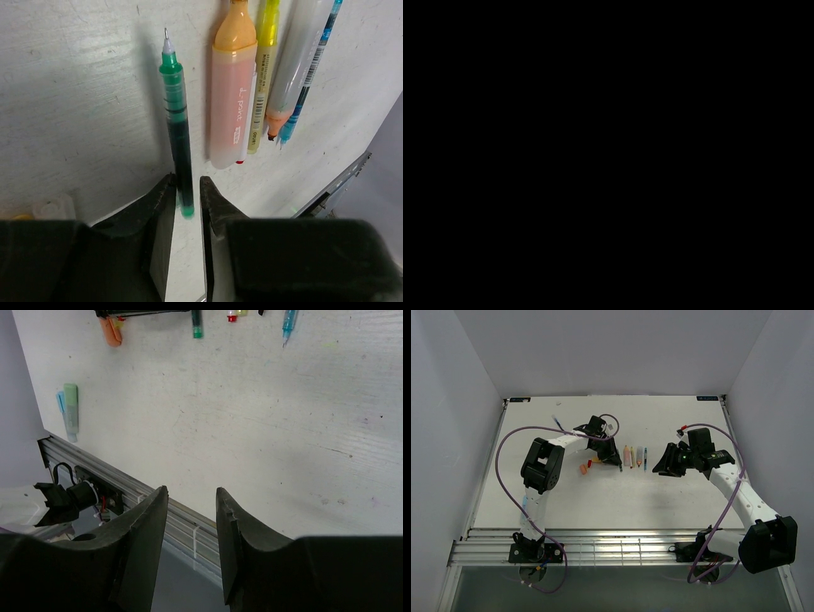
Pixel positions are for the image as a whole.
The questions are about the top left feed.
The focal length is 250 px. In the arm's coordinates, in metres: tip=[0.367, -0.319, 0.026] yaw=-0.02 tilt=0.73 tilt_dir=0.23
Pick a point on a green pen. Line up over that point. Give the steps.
Green pen: pixel (176, 119)
Going straight down, the gripper lands at: (188, 181)
Offset right in the image: about -0.008 m
Offset up in the image: about 0.049 m
Image right, in the arm's axes = (cos(yaw), sin(yaw)) = (cos(-0.02), sin(-0.02)) = (1.000, -0.020)
Image up, in the arm's axes = (-sin(yaw), cos(yaw)) = (0.020, 1.000)
Move = offset right * image right + offset up * image up = -0.008 * (1.000, -0.020) + 0.049 * (0.020, 1.000) = (-0.007, 0.049) m
New position = tip + move = (0.367, -0.319) + (-0.007, 0.049) = (0.360, -0.270) m
Length of the move = sqrt((-0.007)^2 + 0.049^2) = 0.049 m
Lined up to begin with (within 0.02 m)? 0.049 >= 0.02, so no
